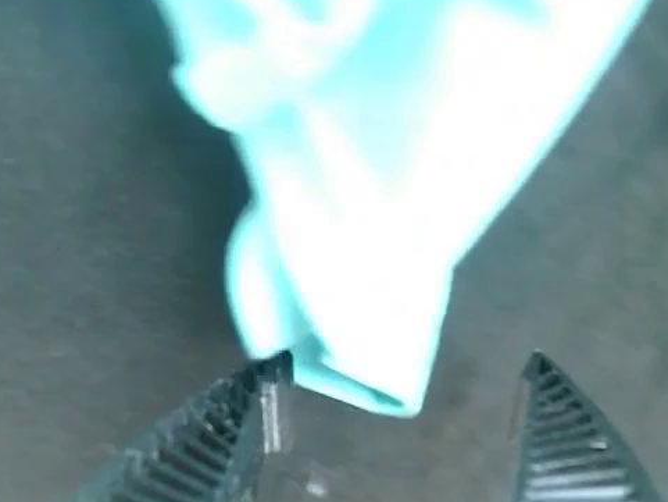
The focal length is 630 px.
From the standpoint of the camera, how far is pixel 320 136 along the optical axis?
11.7cm

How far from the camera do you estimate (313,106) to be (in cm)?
11.7

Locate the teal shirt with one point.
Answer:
(379, 145)

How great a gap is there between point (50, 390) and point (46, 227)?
1.55 inches

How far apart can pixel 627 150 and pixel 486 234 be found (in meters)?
0.033

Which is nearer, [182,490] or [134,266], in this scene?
[182,490]

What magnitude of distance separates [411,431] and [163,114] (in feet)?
0.305

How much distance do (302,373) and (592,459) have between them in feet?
0.177

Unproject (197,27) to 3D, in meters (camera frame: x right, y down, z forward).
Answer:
(-0.025, -0.041, 0.116)

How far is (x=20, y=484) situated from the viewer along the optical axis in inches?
6.05

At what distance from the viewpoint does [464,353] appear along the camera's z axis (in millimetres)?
147

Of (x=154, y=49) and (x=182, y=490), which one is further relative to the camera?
(x=154, y=49)

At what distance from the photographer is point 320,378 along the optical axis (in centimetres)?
12.4

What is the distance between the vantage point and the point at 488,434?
0.499 feet

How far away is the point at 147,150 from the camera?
0.136 meters

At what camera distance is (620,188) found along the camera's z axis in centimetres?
13.8

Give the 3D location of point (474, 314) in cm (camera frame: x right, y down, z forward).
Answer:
(3.2, 1.5, 14.5)

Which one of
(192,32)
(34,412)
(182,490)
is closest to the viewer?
(182,490)
